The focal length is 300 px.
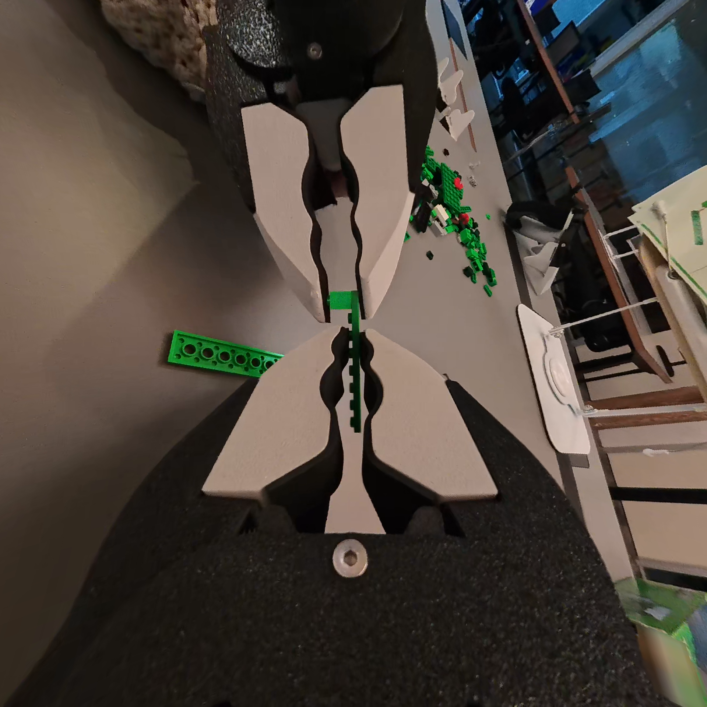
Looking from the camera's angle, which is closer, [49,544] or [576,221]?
[49,544]

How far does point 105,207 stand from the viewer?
0.463 ft

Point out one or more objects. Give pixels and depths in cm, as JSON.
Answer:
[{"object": "long green strip", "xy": [224, 355], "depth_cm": 15.4}, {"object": "counter", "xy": [95, 229], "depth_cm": 13.6}, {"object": "thin green plate", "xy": [355, 367], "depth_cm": 13.0}]

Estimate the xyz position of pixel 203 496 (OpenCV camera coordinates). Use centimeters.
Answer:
(-3.2, 3.0, 6.2)

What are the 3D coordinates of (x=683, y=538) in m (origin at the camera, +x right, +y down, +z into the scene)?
(2.763, 1.547, 2.485)

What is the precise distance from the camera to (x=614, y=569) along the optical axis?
0.399 m

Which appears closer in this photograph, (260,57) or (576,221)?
(260,57)

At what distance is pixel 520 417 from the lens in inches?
14.15

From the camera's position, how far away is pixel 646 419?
1878 millimetres

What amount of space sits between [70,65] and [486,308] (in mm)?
408

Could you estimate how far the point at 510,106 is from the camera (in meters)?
2.853

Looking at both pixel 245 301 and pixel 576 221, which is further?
pixel 576 221

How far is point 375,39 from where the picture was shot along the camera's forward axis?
0.113 meters

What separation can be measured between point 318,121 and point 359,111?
3.0cm

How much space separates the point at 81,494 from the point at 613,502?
388.8 centimetres

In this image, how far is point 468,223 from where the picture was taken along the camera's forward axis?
41.5 cm

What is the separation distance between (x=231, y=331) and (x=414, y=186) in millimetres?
116

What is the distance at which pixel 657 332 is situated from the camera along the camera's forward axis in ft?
6.922
